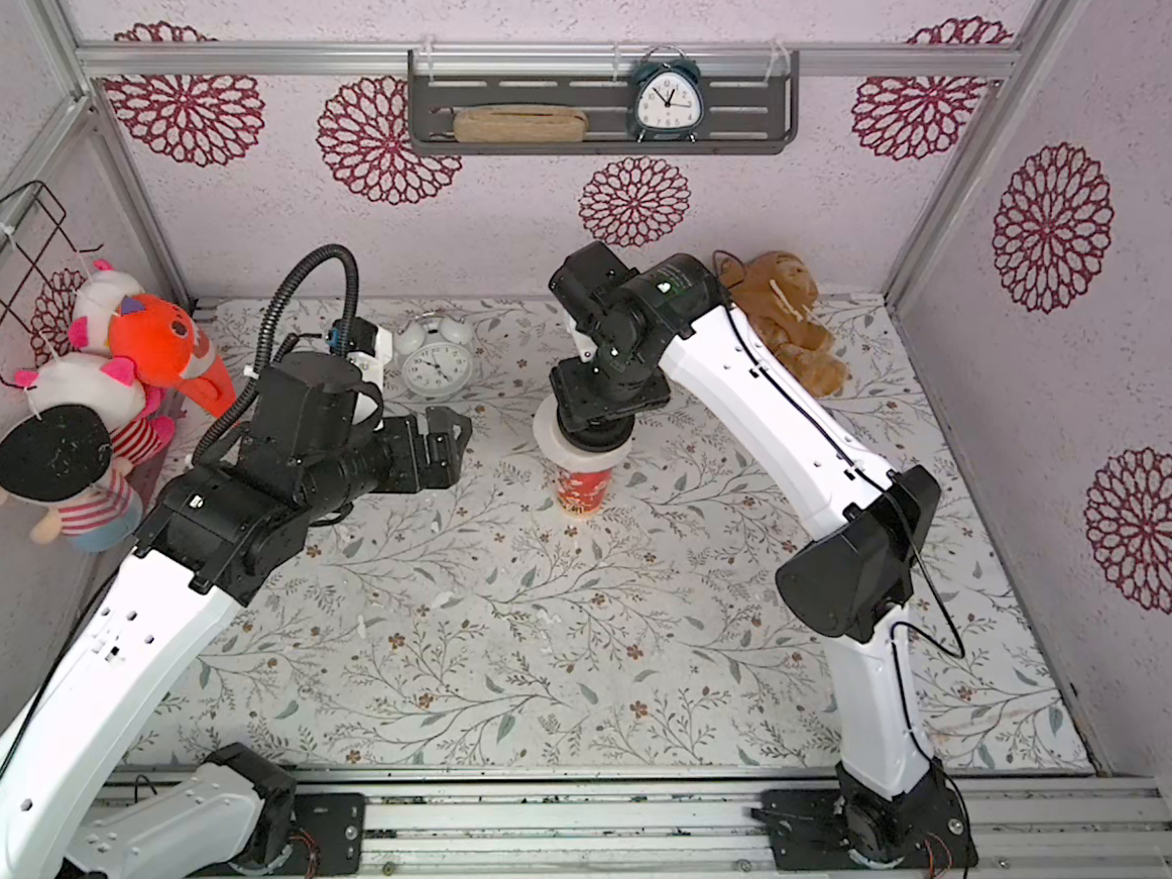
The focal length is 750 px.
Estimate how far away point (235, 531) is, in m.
0.459
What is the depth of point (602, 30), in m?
0.939
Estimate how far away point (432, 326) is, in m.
1.051
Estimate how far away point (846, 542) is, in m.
0.494
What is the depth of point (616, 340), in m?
0.609
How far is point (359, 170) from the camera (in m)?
1.099
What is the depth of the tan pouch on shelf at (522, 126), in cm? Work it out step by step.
Opposite edges: (454, 126), (589, 126)
Physical span ≈ 16.3 cm
Span in pixels = 589 − 454 = 135 px
Depth = focal length × physical span ÷ span in pixels = 750 × 16.3 ÷ 135 = 90.6 cm
